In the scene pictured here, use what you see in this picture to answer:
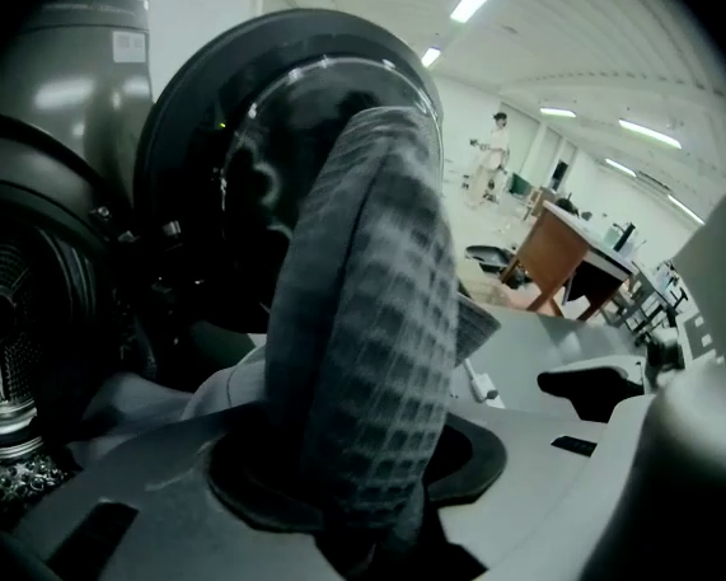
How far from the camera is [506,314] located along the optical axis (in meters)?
0.794

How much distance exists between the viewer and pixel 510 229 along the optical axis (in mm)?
2506

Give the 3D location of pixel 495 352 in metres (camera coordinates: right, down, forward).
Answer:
(0.504, 0.232, 0.635)

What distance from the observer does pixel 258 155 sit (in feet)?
0.369

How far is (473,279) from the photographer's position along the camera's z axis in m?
1.164

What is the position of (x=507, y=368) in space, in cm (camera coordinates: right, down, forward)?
(53.8, 28.1, 59.1)

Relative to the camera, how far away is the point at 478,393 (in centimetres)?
50.6

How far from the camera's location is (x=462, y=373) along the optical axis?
22.45 inches

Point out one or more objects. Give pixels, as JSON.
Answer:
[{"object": "grey garment", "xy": [366, 329]}]

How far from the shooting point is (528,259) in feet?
3.087

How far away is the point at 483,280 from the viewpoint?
1.177 m
